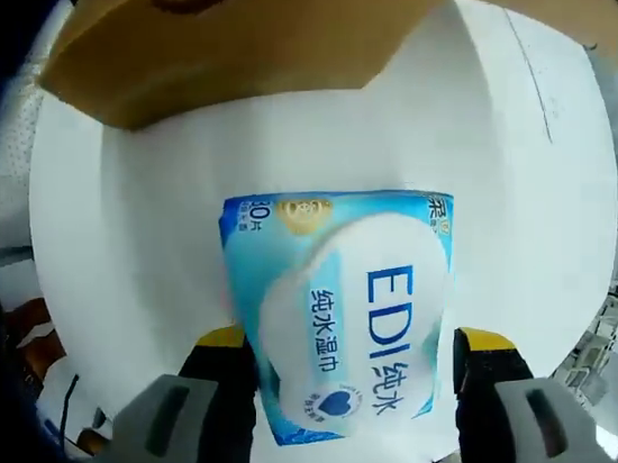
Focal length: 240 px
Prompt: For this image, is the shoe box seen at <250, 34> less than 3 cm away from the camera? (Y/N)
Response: N

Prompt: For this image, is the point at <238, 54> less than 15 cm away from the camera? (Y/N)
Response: Y

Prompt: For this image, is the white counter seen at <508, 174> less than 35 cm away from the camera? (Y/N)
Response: Y

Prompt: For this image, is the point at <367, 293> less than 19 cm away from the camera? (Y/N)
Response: Y

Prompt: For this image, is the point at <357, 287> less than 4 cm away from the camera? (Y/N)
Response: N

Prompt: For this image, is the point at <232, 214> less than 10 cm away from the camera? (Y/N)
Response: Y

